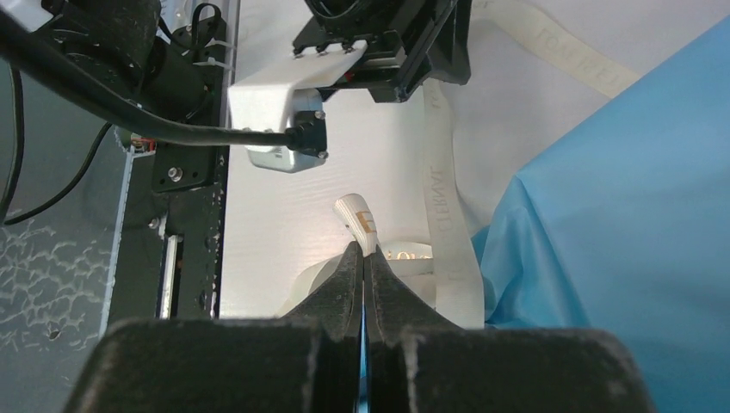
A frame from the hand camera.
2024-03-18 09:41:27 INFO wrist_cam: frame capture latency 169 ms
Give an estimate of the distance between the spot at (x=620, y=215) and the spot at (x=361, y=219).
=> 0.123 metres
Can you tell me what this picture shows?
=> It shows a close view past a gripper's dark fingers to a white surface with pale lettered bands, a large blue sheet-like item on the right, and black and silver hardware with a thick cable at the upper left.
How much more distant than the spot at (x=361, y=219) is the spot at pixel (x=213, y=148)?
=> 0.230 metres
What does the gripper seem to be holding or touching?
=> The tips of its dark fingers appear to be pinching a small piece of off-white, strip-like material with a tan mark on it.
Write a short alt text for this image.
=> Dark gripper fingers reach over a pale work surface with off-white strips and smooth blue material, near some mounted equipment.
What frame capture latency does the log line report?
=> The log line reports a frame capture latency of 169 ms.
